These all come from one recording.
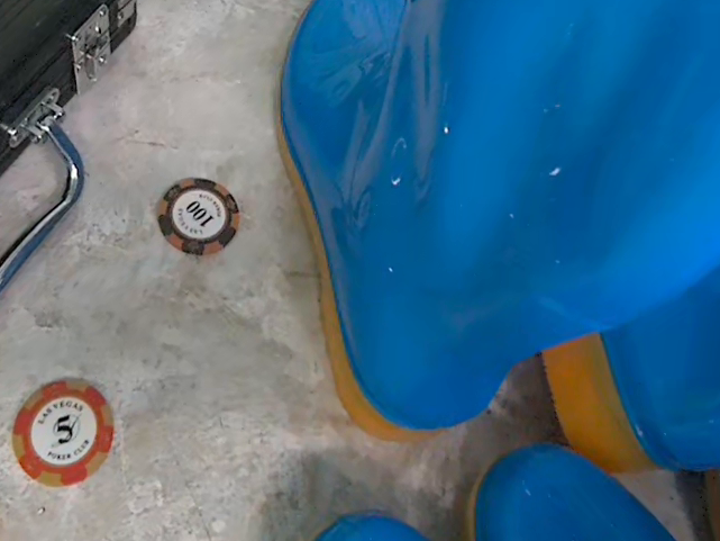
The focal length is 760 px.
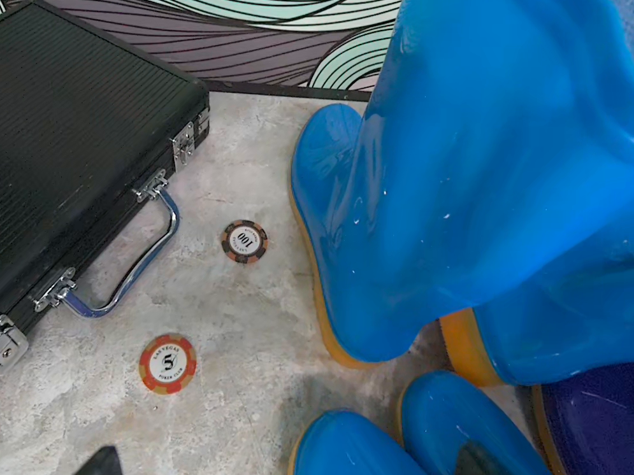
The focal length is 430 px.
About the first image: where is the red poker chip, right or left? left
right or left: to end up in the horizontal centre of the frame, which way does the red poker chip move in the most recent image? right
